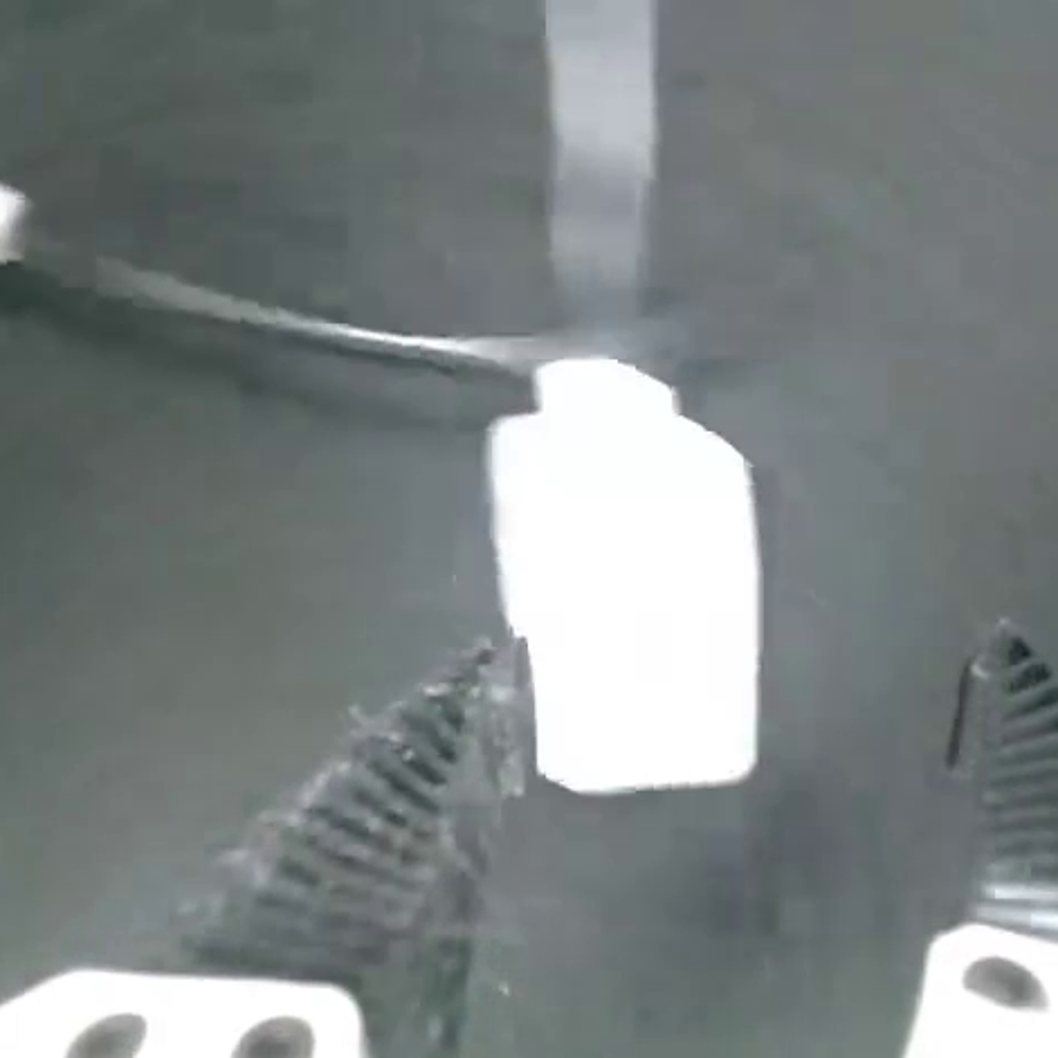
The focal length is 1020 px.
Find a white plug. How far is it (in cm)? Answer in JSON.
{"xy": [623, 511], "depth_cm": 15.5}
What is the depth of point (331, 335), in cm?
14.3
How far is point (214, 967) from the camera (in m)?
0.08
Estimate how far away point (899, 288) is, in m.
0.16
